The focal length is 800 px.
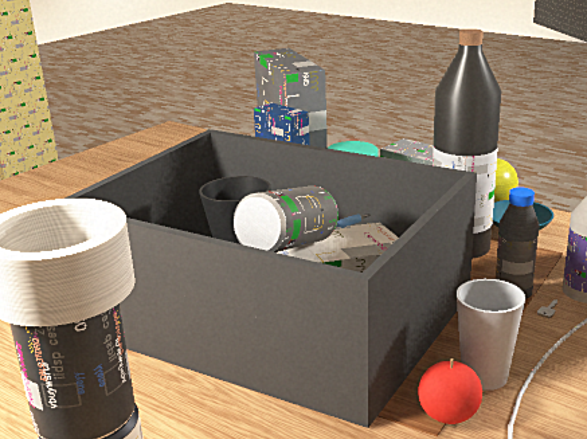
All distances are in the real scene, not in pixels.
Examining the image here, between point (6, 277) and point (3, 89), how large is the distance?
6.164ft

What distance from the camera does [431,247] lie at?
33.99 inches

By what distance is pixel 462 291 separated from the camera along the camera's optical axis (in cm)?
84.1

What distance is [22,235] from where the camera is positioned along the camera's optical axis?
575mm

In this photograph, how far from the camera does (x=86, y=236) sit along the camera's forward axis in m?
0.589

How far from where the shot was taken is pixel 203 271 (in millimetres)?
833

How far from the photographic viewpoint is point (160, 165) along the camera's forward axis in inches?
41.55

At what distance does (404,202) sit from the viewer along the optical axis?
3.323ft

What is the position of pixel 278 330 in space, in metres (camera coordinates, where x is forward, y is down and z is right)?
(0.809, 0.113, -0.015)

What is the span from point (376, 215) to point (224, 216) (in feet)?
0.671

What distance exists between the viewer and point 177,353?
0.905 meters

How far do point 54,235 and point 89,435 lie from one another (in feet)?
0.478

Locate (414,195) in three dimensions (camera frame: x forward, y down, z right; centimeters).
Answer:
(100.2, -3.1, 15.3)

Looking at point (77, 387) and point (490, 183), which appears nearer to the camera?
point (77, 387)

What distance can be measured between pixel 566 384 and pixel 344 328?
27.2cm
